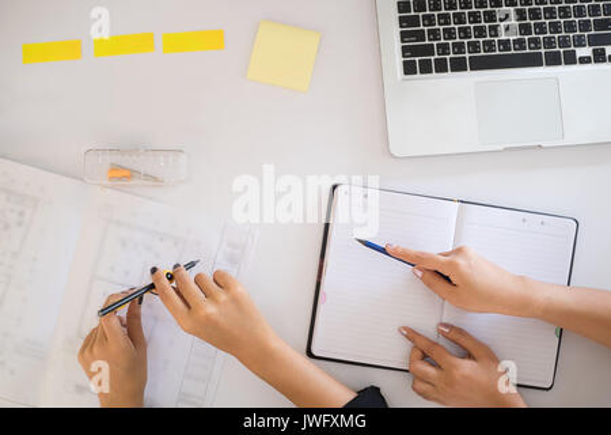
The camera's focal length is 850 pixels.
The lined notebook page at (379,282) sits 102.3 centimetres from the camera.
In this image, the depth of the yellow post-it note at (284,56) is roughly 103.6 centimetres.
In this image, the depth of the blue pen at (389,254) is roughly 100.7 centimetres.
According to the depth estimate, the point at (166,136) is 103.1 centimetres from the camera.
